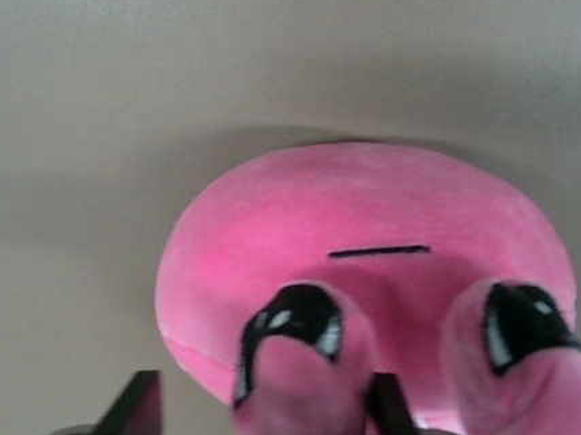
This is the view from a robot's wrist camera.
Guess how far pixel (363, 103) is from the lens.
A) 534 millimetres
B) 985 millimetres
C) 290 millimetres
-> C
which of pixel (347, 212) and pixel (178, 103) does the camera see from farther away
A) pixel (178, 103)
B) pixel (347, 212)
-> A
Tell me how far it is between pixel (549, 258) and pixel (61, 112).
A) 409 millimetres
B) 162 millimetres
C) 258 millimetres
-> C
Looking at this photo, is pixel (495, 44) or pixel (549, 258) farther from where the picture was taken?
A) pixel (495, 44)
B) pixel (549, 258)
-> A
Estimate the distance from the camera to pixel (61, 112).
A) 294 millimetres
B) 114 millimetres
C) 183 millimetres
-> A
